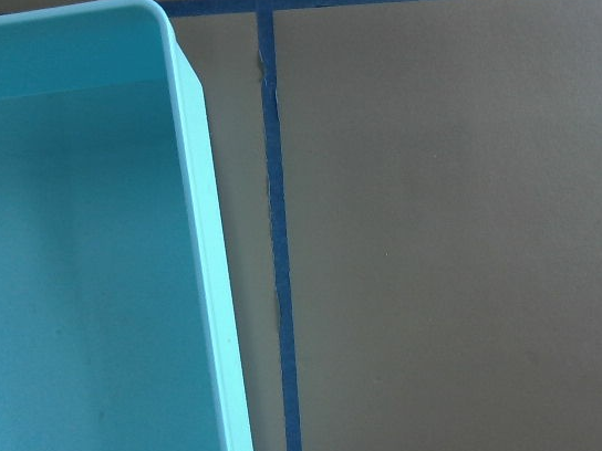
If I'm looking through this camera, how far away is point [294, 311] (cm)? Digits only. 33.3
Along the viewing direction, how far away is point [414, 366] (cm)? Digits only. 33.3
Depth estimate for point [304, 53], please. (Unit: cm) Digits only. 32.0
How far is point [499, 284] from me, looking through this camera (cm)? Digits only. 32.7
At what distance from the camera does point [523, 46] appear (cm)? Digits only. 31.5
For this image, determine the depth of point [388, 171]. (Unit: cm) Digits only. 32.4
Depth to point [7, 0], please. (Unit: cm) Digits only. 32.3
